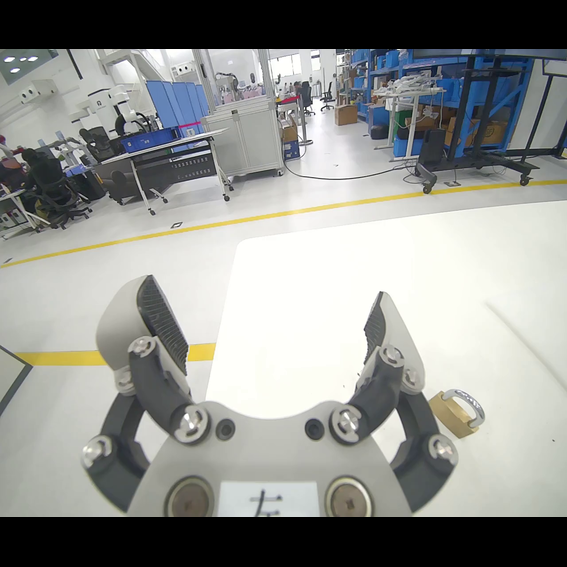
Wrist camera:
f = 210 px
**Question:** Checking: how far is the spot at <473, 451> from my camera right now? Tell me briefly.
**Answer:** Close to 20 cm.

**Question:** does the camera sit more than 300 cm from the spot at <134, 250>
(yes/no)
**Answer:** No

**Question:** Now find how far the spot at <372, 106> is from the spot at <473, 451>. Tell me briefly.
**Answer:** I'd say 511 cm.

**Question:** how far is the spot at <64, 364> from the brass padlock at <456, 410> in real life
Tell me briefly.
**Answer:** roughly 189 cm

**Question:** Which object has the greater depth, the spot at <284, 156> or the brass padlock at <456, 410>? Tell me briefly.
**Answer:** It would be the spot at <284, 156>.

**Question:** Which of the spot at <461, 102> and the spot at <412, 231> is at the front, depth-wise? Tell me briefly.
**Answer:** I'd say the spot at <412, 231>.

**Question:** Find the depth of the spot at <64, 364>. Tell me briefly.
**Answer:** Depth: 125 cm.

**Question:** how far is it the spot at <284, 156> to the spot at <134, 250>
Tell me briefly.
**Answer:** Best guess: 298 cm.

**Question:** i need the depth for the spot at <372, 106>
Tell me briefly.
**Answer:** Somewhere near 369 cm.

